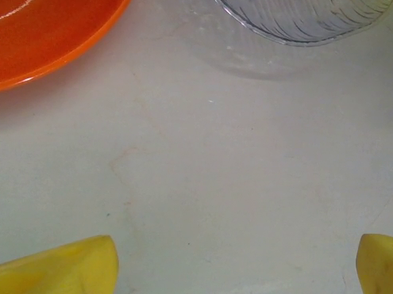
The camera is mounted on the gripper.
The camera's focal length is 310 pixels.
> Side of the orange plate at x=41, y=8 with respect to the end effector: left or right? Tell me briefly.
The answer is left.
> How far forward along the approach axis does the orange plate at x=41, y=8 sit relative to the gripper's fingertips? Tell me briefly.
Around 5.2 cm forward.
> Which direction along the image's vertical axis must the gripper shift to point at the orange plate at x=41, y=8? Tell me briefly.
The answer is up.
